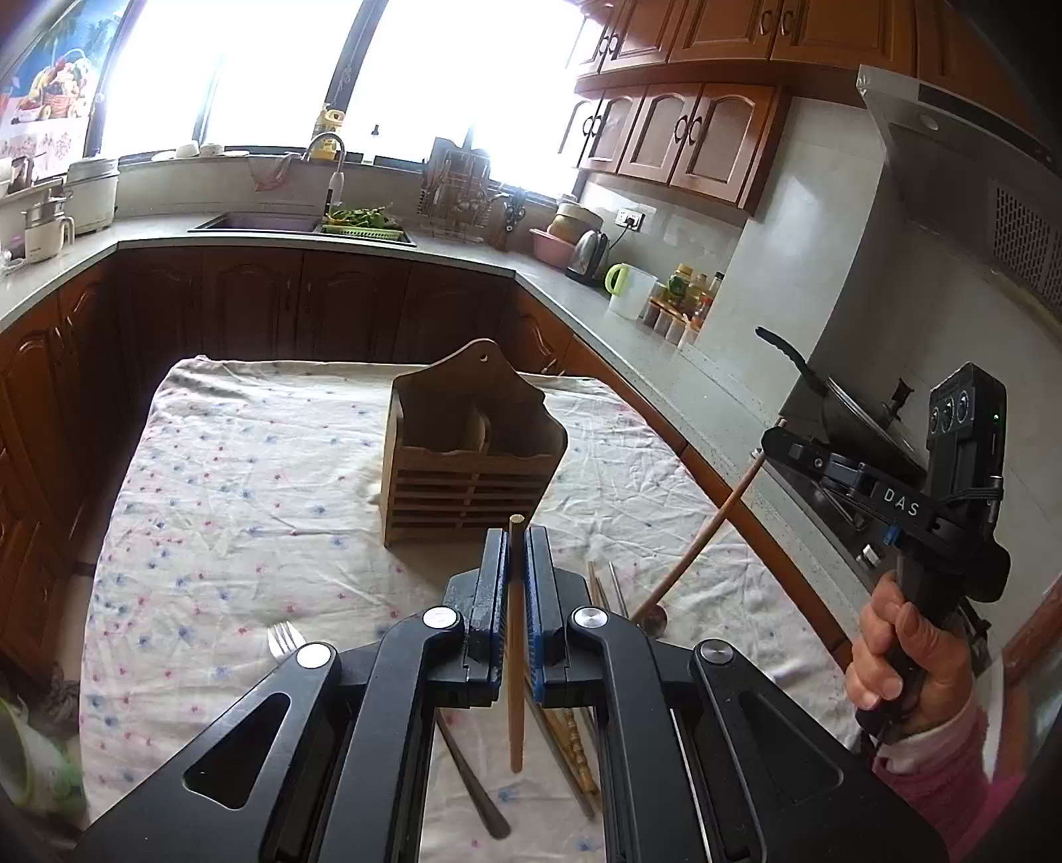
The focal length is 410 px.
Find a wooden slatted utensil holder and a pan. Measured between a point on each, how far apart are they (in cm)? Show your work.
Wooden slatted utensil holder: at (473, 447), depth ≈ 34.3 cm
Pan: at (857, 435), depth ≈ 53.4 cm
Difference across the image ≈ 64.6 cm
Depth difference = 53.4 - 34.3 = 19.1 cm
Total distance = √(difference across the image² + depth difference²) = √(64.6² + 19.1²) = 67.4 cm
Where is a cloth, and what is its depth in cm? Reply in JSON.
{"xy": [245, 522], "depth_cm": 31.9}
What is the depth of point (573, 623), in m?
0.073
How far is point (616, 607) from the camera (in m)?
0.380
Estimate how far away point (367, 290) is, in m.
1.215
